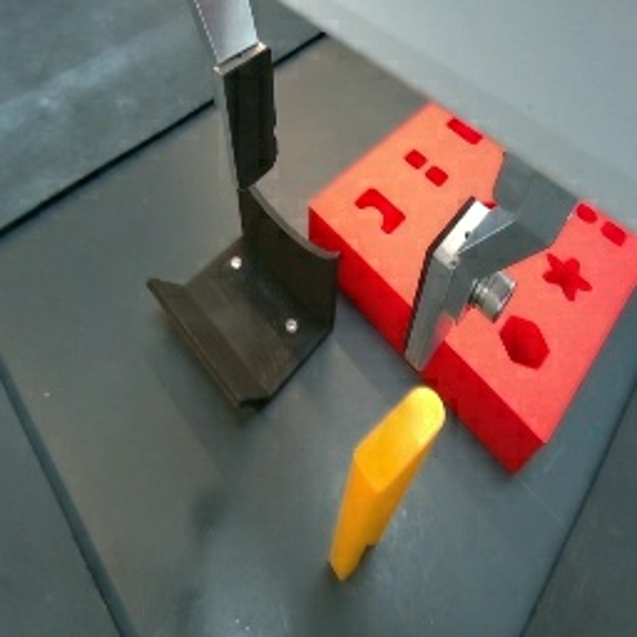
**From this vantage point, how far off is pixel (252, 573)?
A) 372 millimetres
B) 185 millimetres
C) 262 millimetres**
C

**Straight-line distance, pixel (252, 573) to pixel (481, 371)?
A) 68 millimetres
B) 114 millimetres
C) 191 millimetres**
C

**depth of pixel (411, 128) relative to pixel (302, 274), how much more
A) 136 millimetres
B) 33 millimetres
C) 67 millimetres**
C

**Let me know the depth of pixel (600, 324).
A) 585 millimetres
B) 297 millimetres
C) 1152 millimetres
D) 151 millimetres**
B

